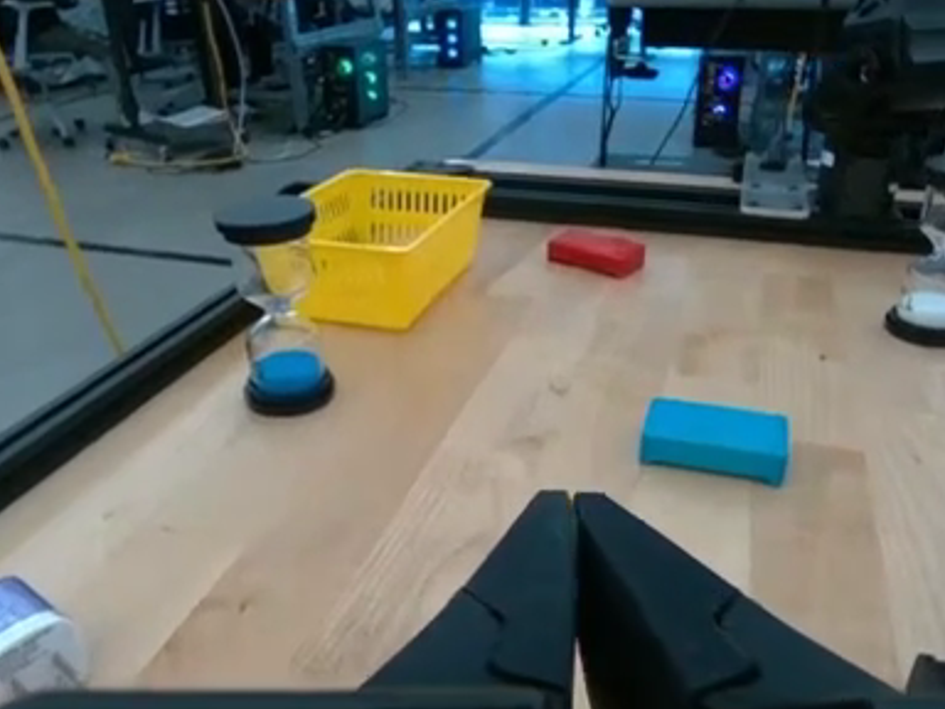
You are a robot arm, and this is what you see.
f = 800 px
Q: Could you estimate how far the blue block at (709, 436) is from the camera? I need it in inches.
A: approximately 14in
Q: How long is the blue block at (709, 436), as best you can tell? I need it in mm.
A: approximately 62mm
